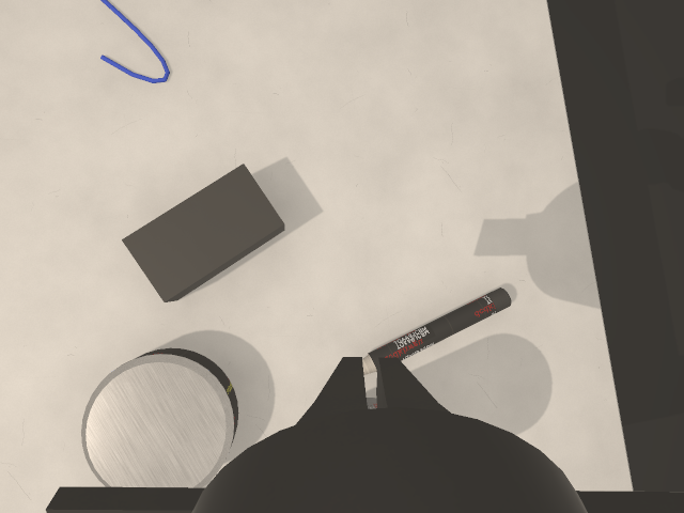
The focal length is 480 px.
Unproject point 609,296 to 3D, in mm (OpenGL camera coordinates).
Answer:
(629, -94, -1136)

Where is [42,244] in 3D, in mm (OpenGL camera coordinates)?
(-190, 8, -306)

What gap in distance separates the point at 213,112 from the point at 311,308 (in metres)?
0.146

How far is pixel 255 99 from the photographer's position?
1.073ft

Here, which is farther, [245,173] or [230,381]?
[230,381]

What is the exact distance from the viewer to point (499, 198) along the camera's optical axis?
0.343 meters

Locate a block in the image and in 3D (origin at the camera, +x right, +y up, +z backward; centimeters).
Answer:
[204, 234], at (-8.1, 1.3, -28.5)

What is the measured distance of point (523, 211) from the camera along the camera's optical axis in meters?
0.344

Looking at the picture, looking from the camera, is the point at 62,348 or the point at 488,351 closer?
the point at 62,348

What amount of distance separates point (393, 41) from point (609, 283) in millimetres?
1017

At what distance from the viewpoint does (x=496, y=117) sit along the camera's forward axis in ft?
1.135

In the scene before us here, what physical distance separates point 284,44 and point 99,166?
147 mm

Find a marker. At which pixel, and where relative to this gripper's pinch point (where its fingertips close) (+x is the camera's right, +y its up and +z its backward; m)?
[439, 329], offset (0.056, -0.013, -0.173)

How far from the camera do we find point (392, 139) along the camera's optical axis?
33.6cm

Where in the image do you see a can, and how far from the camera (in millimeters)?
[160,421], 275 millimeters

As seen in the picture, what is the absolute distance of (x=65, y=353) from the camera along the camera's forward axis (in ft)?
0.999

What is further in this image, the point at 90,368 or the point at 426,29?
the point at 426,29

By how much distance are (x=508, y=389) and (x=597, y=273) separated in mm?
938

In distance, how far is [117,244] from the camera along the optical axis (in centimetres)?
31.2

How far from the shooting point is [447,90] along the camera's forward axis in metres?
0.343
